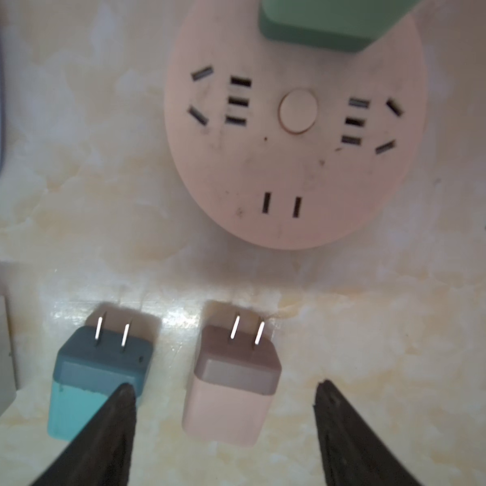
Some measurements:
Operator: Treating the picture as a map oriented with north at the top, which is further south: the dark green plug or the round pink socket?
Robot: the round pink socket
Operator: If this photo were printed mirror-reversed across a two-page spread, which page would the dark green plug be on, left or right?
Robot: left
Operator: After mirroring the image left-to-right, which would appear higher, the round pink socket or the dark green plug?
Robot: the dark green plug
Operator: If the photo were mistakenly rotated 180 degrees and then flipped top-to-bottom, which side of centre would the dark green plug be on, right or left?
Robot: left
